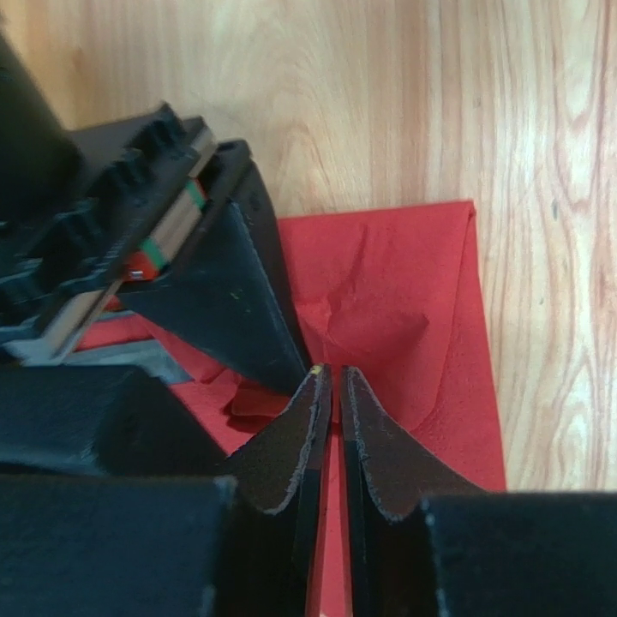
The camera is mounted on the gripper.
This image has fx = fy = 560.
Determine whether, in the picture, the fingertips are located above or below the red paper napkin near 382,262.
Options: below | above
below
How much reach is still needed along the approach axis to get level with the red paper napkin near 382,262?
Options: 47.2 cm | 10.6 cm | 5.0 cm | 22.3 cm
5.0 cm
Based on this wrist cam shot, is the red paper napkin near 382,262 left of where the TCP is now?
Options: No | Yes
No
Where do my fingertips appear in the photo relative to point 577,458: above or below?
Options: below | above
above
